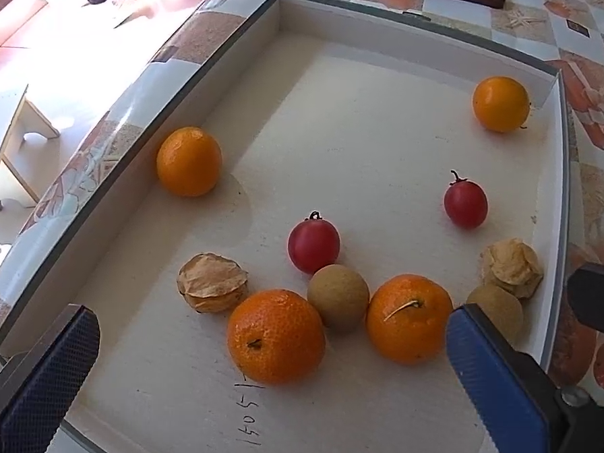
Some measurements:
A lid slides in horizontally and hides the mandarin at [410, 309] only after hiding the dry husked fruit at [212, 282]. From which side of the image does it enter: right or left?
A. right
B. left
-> B
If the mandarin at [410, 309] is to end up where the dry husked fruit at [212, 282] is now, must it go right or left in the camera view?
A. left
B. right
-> A
